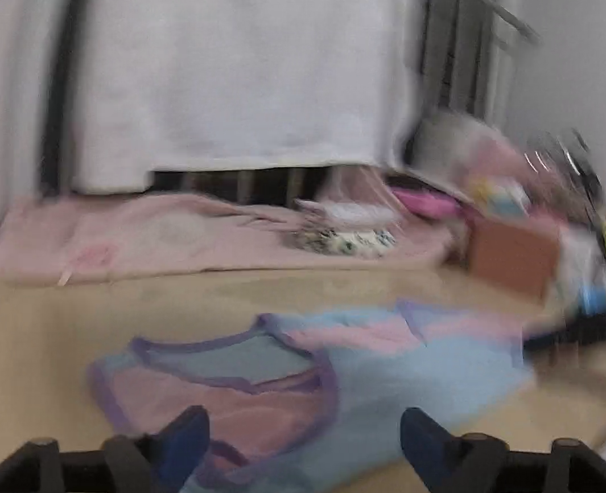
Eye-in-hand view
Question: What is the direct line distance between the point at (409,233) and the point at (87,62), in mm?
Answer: They're about 790 mm apart.

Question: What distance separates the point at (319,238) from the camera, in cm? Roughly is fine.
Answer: The camera is 76 cm from the point at (319,238).

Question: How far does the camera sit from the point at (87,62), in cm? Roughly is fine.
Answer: Somewhere near 68 cm.

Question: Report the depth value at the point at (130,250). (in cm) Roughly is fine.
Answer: Estimated at 60 cm.

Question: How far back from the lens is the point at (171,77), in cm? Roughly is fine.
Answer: 77 cm, roughly.

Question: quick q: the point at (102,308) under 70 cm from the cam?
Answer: yes

